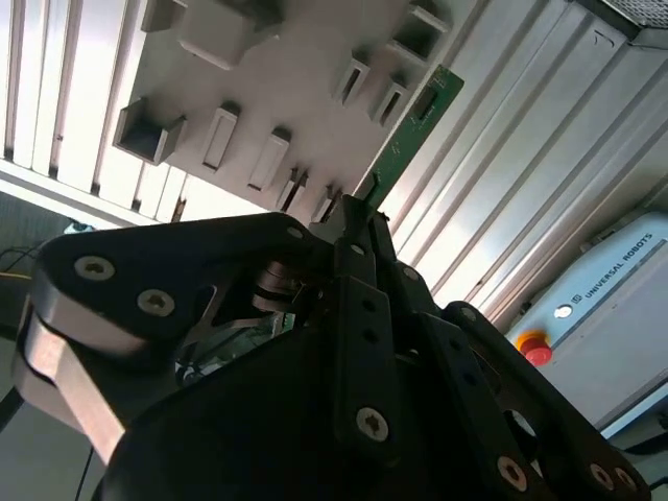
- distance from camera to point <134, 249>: 8.3 cm
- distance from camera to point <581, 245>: 40.0 cm
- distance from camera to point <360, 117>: 34.9 cm
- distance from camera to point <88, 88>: 34.7 cm
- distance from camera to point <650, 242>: 37.3 cm
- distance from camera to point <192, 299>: 8.0 cm
